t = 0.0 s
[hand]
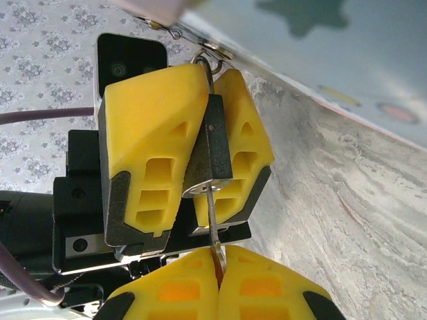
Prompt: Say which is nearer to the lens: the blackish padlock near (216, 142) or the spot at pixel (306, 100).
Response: blackish padlock near (216, 142)

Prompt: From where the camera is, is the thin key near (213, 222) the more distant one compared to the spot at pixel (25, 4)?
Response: No.

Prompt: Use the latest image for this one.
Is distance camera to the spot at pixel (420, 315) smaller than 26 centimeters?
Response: Yes.

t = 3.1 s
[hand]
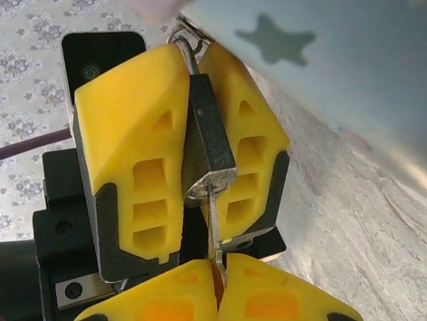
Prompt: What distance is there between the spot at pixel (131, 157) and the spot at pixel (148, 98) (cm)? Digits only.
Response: 1.5

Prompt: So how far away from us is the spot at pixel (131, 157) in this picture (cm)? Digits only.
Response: 8.9

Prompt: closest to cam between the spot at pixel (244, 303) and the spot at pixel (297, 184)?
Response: spot at pixel (244, 303)

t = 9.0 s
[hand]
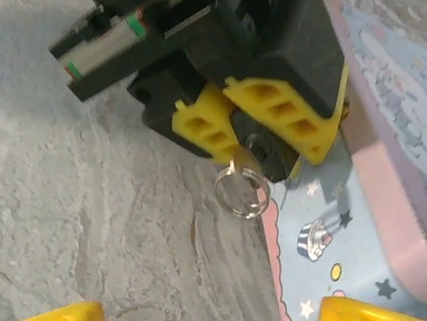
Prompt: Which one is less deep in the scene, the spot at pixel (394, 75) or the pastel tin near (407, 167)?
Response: pastel tin near (407, 167)

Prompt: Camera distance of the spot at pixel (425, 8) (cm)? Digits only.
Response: 55.4

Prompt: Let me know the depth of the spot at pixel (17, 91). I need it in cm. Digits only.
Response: 26.3

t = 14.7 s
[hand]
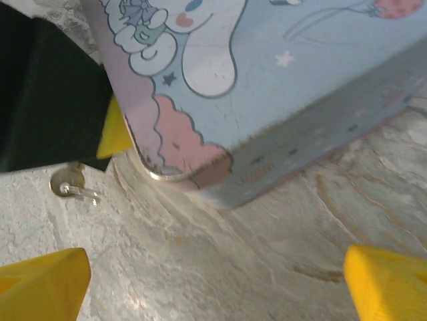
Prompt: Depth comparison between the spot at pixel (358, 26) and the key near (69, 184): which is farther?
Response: key near (69, 184)

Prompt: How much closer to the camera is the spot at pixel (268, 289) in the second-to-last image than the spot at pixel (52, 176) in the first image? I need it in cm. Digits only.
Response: 42.9

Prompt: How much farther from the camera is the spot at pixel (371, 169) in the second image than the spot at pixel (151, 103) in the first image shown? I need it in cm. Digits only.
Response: 12.3

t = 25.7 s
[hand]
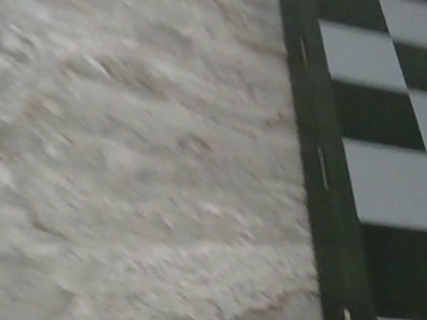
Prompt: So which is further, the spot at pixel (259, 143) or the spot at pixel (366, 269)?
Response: spot at pixel (259, 143)

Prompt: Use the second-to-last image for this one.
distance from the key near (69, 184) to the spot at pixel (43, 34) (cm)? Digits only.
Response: 7.4

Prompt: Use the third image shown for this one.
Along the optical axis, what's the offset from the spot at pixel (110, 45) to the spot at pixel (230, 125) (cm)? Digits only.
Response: 2.5

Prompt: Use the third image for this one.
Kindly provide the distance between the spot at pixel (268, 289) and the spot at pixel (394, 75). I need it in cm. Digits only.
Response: 12.5

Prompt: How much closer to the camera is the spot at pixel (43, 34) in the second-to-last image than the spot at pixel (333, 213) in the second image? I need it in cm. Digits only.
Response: 15.8

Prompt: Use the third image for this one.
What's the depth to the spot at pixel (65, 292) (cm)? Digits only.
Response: 19.2

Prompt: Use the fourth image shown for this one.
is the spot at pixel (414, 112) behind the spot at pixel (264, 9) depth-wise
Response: Yes.

